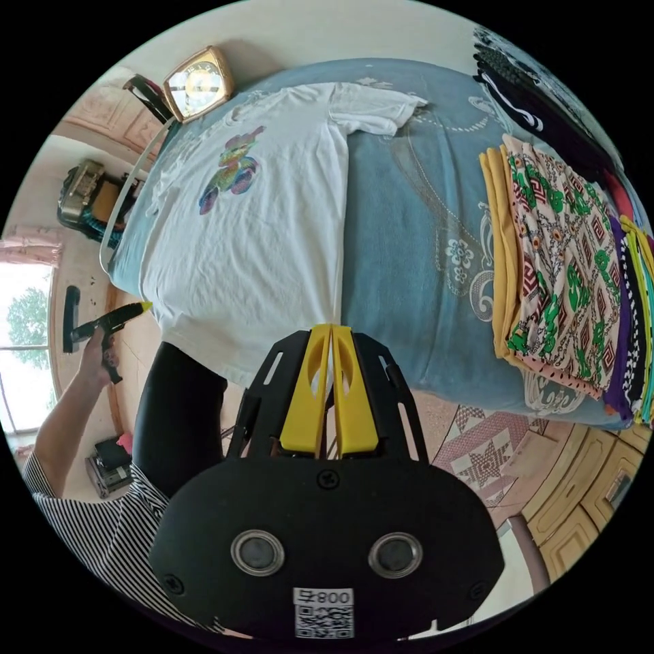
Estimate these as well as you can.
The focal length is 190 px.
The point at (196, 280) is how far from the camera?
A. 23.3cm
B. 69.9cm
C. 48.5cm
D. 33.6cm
D
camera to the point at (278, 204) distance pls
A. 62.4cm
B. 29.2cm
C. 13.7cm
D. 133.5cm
B
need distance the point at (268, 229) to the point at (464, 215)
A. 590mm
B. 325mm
B
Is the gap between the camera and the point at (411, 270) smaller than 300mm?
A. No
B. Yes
B
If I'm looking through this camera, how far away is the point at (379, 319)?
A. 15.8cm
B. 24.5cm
B
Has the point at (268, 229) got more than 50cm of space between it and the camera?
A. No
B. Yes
A
